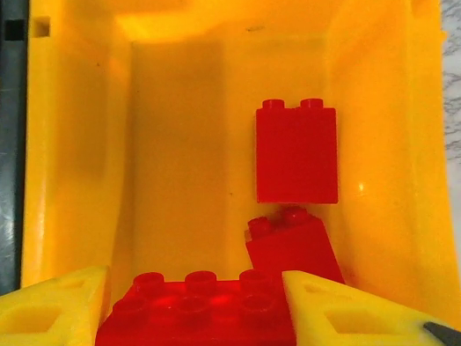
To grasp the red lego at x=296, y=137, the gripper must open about 3 centimetres.
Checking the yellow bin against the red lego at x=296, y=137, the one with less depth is the red lego.
